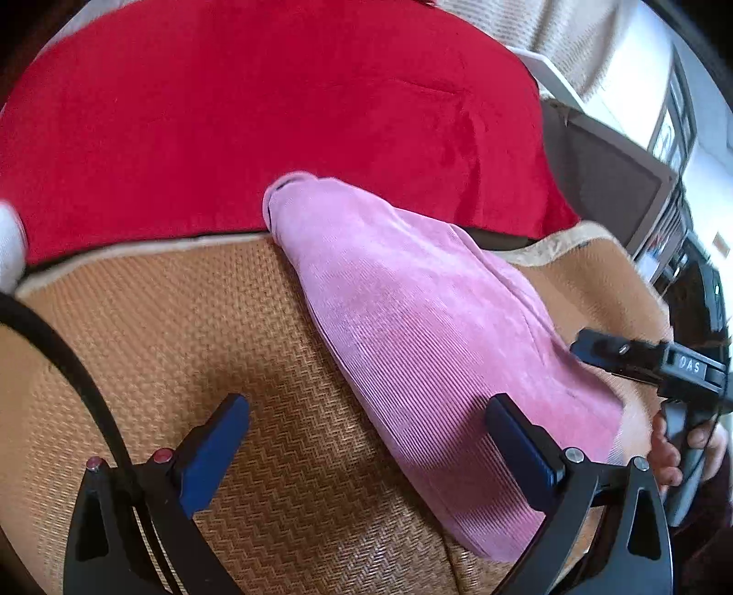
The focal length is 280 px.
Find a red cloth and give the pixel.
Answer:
(275,115)

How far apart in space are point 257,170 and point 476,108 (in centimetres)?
46.7

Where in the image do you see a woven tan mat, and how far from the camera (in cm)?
(183, 330), 23.5 cm

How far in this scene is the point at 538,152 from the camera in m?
0.530

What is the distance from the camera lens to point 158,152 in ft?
0.991

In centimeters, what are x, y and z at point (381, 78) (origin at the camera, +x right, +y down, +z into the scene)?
(3.2, -43.6, 38.4)

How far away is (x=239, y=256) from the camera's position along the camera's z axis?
1.064 ft

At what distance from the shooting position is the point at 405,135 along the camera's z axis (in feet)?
1.407

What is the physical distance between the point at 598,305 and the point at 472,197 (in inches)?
14.75

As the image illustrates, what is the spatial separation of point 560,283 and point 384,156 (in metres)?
0.460

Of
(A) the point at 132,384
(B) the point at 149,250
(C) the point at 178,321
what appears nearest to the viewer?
(A) the point at 132,384

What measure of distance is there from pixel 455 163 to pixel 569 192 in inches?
22.44

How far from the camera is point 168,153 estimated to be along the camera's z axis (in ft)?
1.018

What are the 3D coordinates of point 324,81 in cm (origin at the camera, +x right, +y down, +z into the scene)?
(-6.8, -40.6, 36.2)

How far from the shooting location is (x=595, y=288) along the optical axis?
482 mm

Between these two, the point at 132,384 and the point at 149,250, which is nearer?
the point at 132,384

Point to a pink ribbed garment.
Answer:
(426, 339)

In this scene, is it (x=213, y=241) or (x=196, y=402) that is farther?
(x=213, y=241)

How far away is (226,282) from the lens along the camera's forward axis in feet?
0.956

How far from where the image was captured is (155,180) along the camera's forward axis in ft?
1.028
